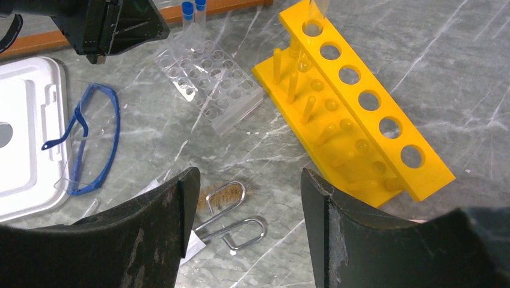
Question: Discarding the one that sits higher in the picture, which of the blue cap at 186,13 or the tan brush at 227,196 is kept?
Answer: the tan brush

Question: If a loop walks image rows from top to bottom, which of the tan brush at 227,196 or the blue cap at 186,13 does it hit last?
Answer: the tan brush

